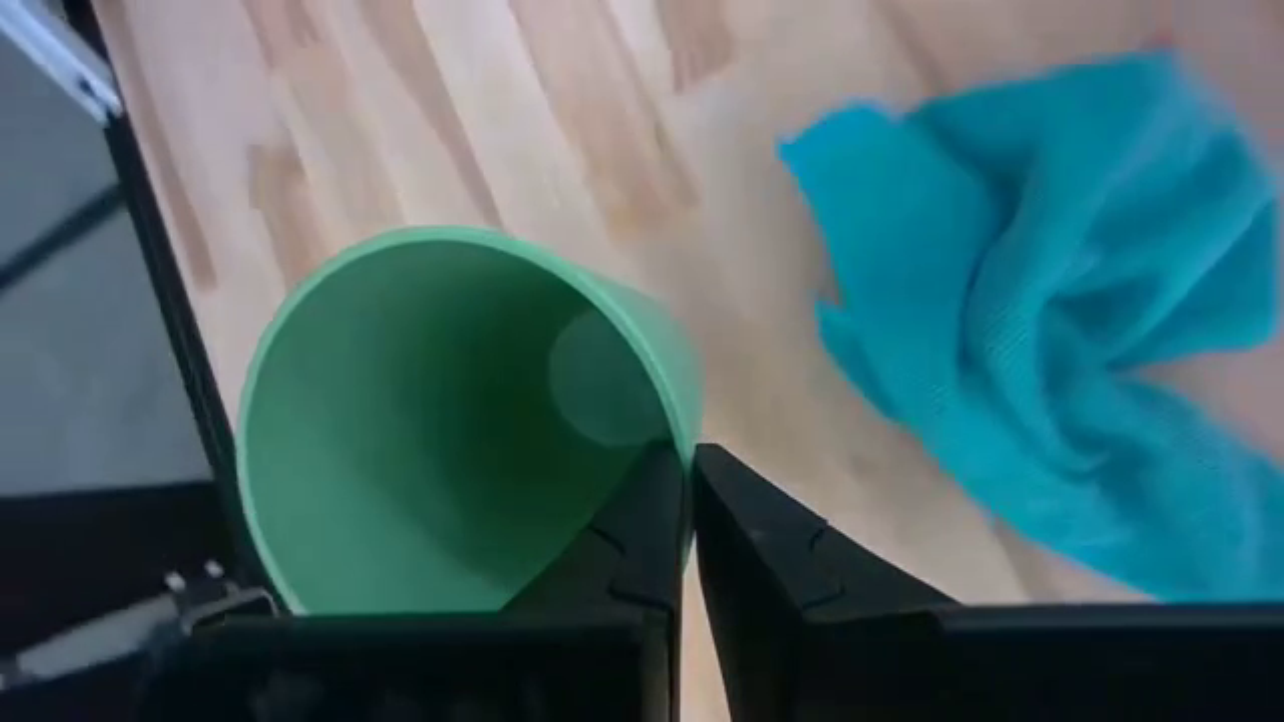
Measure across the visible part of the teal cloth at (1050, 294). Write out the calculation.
Actual size ≈ 16.5 cm
Opposite edges: (1011, 82), (1101, 570)
Size in pixels = √((1101 − 1011)² + (570 − 82)²) = 496 px
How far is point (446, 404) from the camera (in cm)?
16.2
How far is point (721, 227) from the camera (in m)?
0.276
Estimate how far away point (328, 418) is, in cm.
13.3
